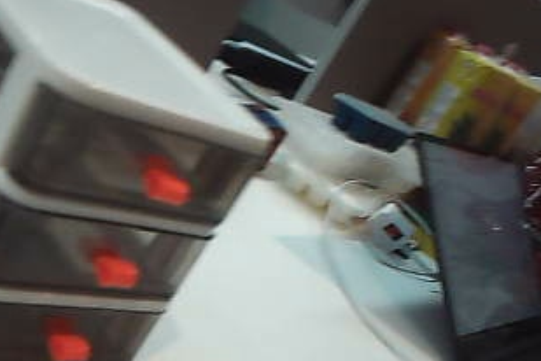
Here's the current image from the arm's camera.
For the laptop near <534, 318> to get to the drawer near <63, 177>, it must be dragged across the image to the left.
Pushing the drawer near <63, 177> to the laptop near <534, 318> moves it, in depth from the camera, farther
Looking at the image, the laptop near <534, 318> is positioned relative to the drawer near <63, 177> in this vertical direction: down.
